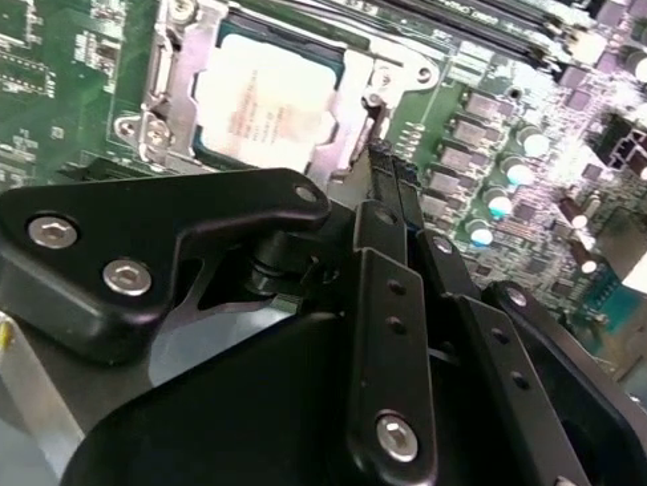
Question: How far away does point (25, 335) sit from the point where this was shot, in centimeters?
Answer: Approx. 7.0 centimeters

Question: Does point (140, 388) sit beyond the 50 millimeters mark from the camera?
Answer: Yes

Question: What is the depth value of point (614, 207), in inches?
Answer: Approx. 7.8 inches

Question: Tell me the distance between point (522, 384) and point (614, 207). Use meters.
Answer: Approx. 0.143 meters

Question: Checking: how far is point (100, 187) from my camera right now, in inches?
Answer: Approx. 3.3 inches

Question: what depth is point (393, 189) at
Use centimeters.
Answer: Approx. 13.9 centimeters

